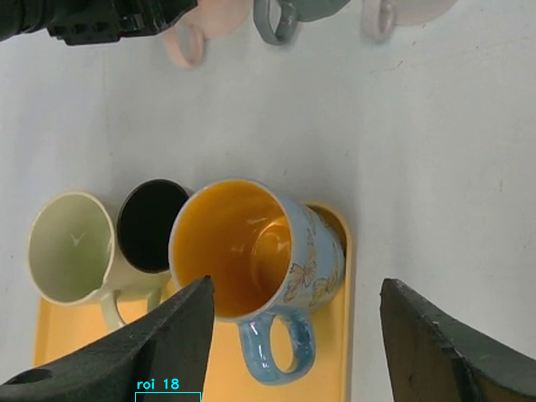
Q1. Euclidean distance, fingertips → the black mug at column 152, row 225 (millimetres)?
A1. 240 millimeters

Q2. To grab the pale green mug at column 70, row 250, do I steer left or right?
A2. left

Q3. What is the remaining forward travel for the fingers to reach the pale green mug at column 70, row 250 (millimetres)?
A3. 160 millimeters

